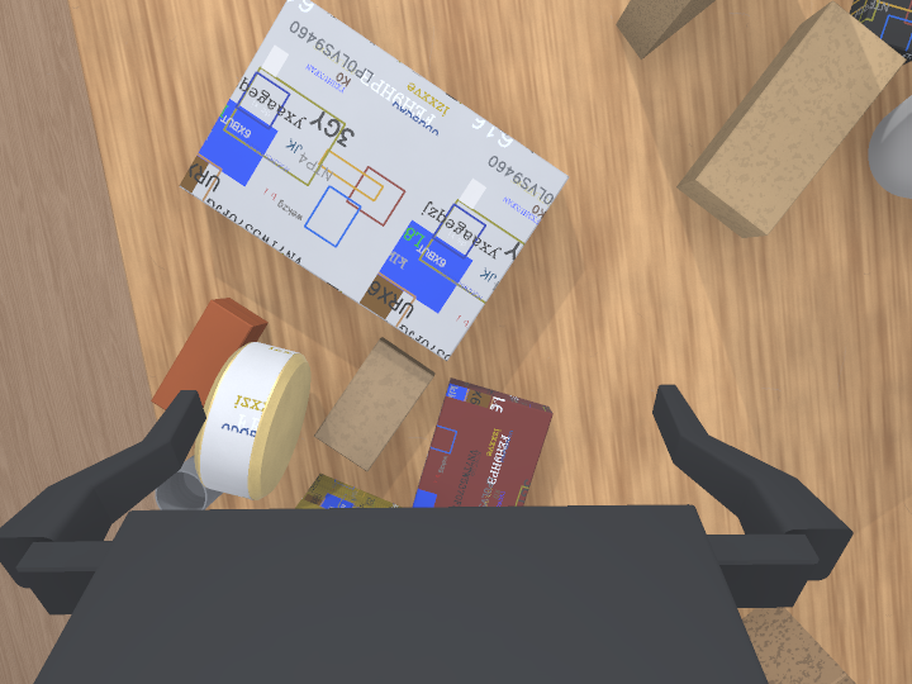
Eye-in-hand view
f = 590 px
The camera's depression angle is 83°.
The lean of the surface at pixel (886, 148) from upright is 13°.
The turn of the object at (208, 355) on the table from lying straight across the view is 57°.
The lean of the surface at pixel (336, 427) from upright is 90°.
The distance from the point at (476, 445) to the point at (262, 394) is 13.0 cm.
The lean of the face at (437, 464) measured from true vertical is 90°.
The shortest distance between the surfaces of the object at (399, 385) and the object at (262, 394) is 1.0 cm.
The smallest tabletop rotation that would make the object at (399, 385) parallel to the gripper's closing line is 55°.
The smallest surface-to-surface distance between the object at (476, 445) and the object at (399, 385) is 1.0 cm.
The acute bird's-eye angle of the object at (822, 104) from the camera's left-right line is 54°.
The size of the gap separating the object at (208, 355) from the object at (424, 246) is 4.6 cm.
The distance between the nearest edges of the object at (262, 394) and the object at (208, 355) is 0.5 cm.
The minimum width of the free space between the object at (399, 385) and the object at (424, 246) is 1.4 cm.
